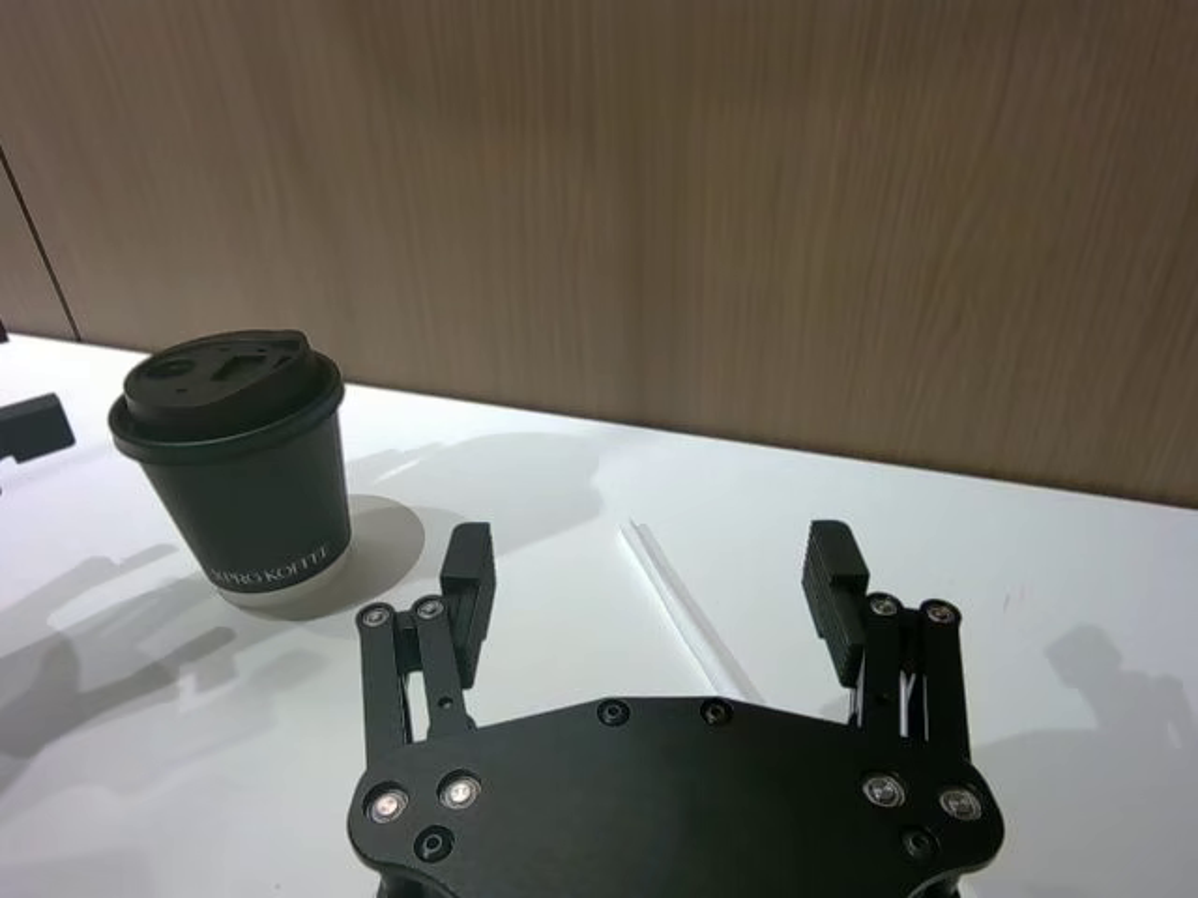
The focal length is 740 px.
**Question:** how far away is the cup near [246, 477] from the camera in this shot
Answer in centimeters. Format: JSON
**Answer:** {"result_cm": 28.3}

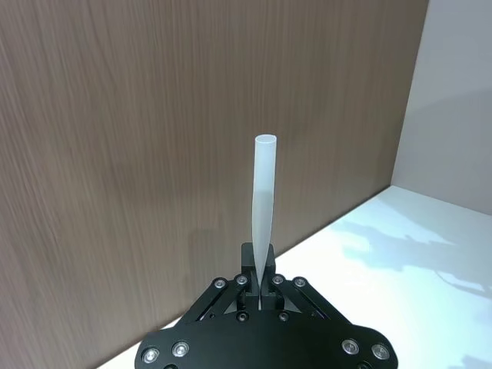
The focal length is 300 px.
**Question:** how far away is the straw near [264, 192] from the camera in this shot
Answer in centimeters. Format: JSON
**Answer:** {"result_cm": 14.1}

